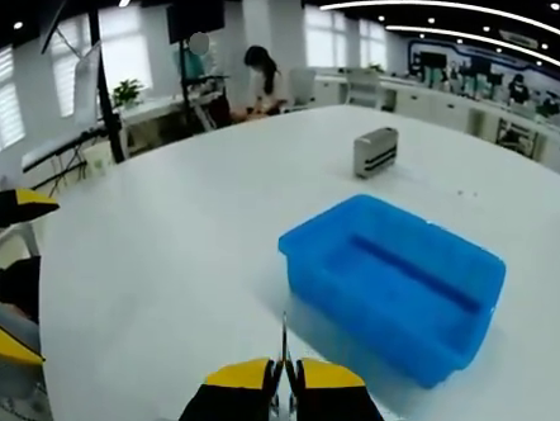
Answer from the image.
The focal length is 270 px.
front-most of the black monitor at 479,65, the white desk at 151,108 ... white desk
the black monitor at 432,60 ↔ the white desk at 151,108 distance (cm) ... 507.5
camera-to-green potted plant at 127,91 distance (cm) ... 236.2
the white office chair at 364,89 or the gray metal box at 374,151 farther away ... white office chair
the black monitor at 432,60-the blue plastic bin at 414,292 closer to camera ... blue plastic bin
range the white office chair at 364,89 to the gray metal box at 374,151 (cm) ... 270.8
